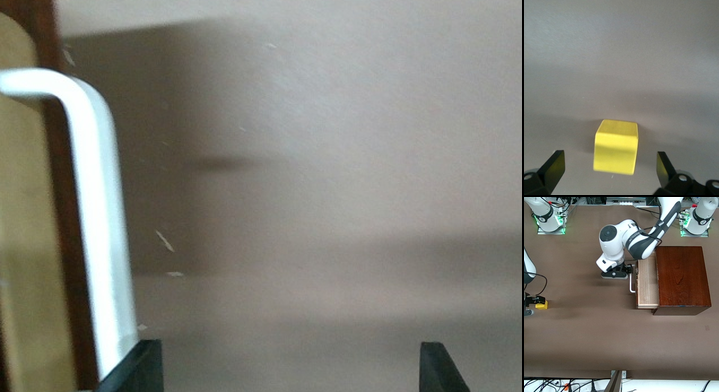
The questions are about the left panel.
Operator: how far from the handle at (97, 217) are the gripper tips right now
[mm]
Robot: Around 91 mm, I'd say.
